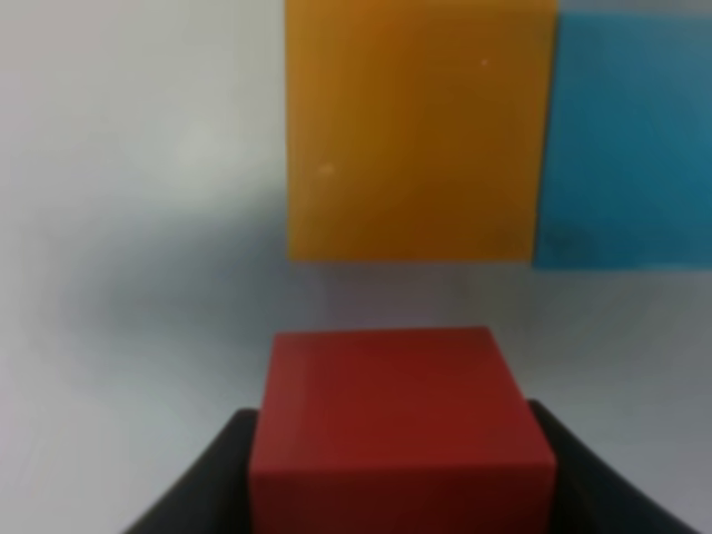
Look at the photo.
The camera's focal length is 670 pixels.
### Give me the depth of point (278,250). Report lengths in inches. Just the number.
5.6

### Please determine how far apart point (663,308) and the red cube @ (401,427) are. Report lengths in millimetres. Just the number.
75

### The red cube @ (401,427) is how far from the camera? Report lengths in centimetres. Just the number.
10.1

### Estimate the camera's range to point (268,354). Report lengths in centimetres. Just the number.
14.9

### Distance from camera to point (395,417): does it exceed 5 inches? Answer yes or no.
No.

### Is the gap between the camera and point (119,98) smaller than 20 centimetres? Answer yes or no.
Yes.

